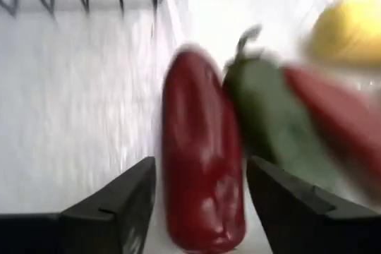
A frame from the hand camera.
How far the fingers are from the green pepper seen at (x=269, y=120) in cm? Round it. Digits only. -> 6
